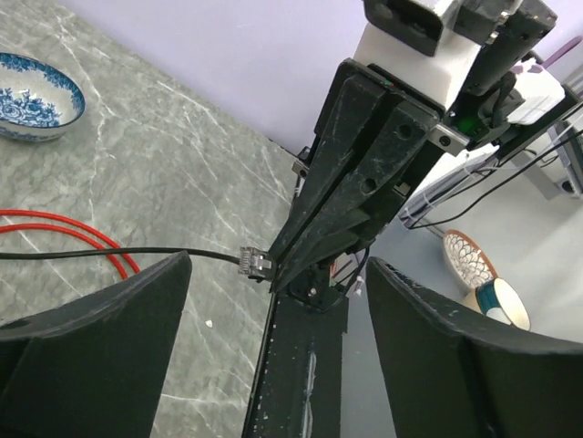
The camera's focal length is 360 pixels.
Relative to the camera, the surface at (352, 405) sits at a depth of 47 cm.
The z-distance from the camera to the surface at (340, 289) is 58 cm.
Along the camera's viewing axis, the surface at (202, 148) is 60 cm out.
The direct distance between the surface at (553, 15) and the surface at (573, 165) works out to 50 cm.
The image puts the surface at (573, 165) at a depth of 58 cm.
Along the camera's viewing axis, the surface at (199, 75) is 71 cm out.
Looking through the camera, the surface at (553, 15) is about 20 cm away.
